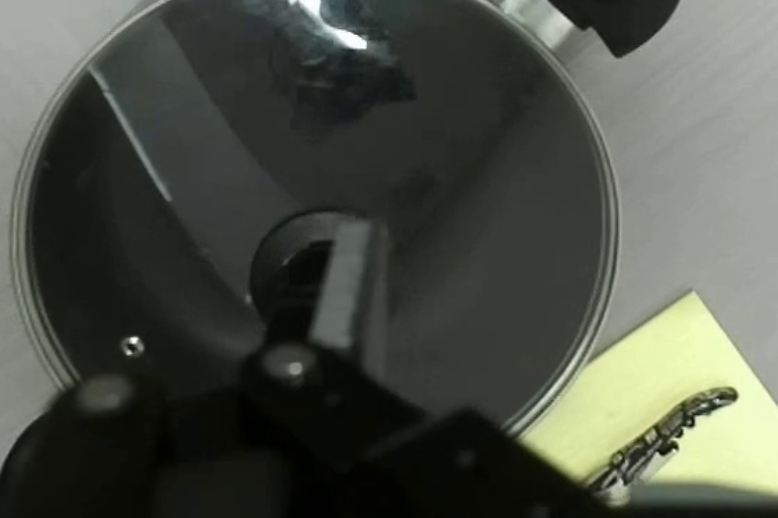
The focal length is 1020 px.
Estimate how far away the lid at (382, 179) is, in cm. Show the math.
Physical span ~ 23.3 cm
Edges: (35, 144), (616, 204)
Span in the image = sqrt((616 - 35)**2 + (204 - 144)**2) = 584 px
Depth = focal length * physical span / span in the image = 1020 * 23.3 / 584 = 40.7 cm
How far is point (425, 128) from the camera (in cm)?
41.7
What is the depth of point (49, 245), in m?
0.408
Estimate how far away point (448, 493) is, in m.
0.088
